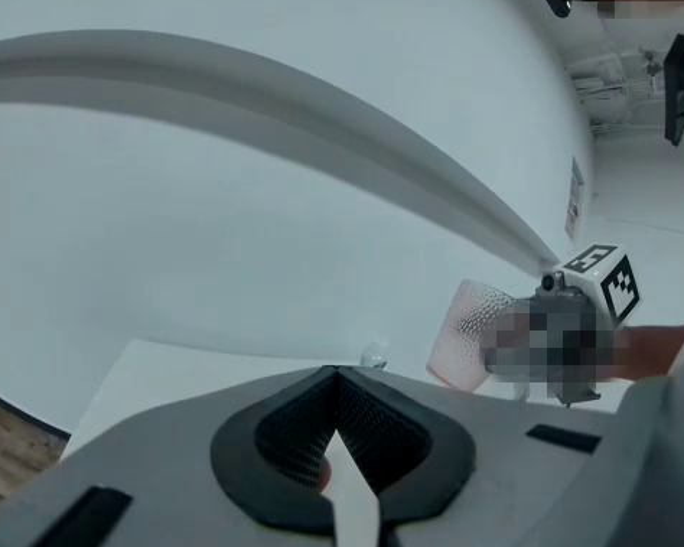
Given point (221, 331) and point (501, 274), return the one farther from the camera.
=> Point (501, 274)
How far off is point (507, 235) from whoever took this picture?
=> Around 40.2in
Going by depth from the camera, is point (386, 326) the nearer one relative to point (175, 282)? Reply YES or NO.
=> NO
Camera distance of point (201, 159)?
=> Around 17.9in
